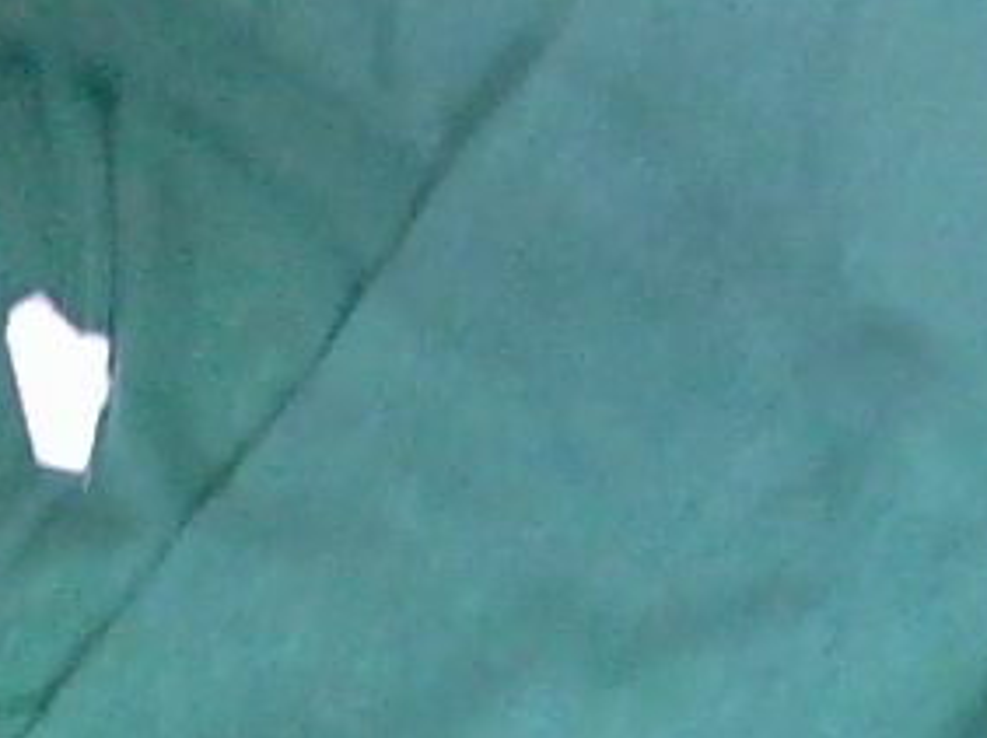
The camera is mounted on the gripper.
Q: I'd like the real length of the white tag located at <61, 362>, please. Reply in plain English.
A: From one end to the other, the white tag located at <61, 362> is roughly 3.3 cm.
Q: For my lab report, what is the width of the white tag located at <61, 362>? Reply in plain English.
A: The white tag located at <61, 362> is roughly 1.9 cm across.
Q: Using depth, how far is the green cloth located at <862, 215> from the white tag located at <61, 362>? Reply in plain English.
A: The vector from the green cloth located at <862, 215> to the white tag located at <61, 362> has a length of 18.3 cm.
